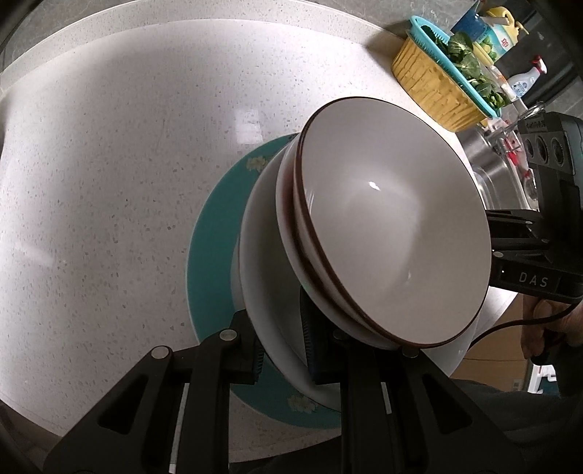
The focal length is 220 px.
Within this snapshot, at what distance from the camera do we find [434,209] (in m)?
0.125

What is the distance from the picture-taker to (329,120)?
9.1 cm

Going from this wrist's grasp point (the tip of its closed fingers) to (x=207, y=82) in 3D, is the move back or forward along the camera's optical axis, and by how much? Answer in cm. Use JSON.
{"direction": "forward", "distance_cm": 5.7}

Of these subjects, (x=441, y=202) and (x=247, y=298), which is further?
(x=441, y=202)

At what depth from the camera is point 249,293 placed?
0.081 m

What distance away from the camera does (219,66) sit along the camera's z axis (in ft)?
0.655

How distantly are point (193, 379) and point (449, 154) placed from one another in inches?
6.81

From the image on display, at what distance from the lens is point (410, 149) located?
11.3 centimetres

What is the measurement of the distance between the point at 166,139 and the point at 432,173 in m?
0.201

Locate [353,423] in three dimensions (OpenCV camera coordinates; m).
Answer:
(0.017, 0.049, 0.041)

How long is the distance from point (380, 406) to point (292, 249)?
0.184 feet

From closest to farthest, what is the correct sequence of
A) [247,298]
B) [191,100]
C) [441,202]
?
[247,298]
[441,202]
[191,100]

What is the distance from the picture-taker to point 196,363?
0.202 feet

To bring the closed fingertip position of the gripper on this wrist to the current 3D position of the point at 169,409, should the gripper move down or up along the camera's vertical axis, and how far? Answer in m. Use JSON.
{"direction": "down", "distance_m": 0.022}

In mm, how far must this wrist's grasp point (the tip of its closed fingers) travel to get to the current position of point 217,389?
81

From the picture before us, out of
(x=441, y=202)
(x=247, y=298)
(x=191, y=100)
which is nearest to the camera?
(x=247, y=298)

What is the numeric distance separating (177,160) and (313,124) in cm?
12.0

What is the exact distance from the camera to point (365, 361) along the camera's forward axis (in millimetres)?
64

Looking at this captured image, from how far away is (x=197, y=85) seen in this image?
0.183 m

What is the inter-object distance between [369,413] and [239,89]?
0.858 ft

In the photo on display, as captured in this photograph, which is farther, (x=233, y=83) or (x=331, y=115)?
(x=233, y=83)

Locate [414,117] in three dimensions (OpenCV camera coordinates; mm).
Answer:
(76, -69, 104)

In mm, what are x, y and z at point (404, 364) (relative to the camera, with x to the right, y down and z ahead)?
(41, 45, 61)

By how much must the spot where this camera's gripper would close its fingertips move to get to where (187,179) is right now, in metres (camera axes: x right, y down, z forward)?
(-0.074, -0.077, 0.024)

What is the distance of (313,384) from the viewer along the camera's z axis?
0.073 meters
